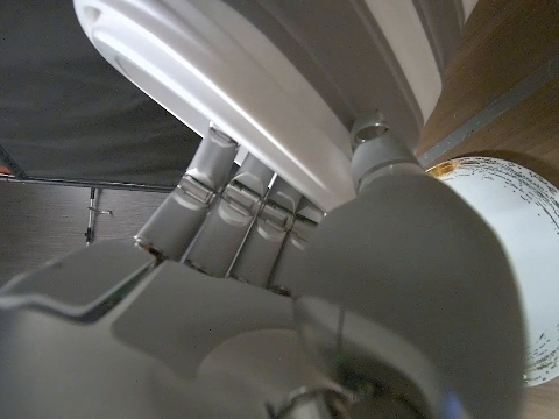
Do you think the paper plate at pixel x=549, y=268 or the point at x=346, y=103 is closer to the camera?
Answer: The point at x=346, y=103
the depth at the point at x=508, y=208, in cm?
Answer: 30.6 cm
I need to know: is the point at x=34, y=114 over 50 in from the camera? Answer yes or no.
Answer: No
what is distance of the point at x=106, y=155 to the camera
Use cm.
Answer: 68.6 cm
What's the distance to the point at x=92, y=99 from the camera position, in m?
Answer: 0.545 m
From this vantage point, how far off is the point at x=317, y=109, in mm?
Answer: 102 mm
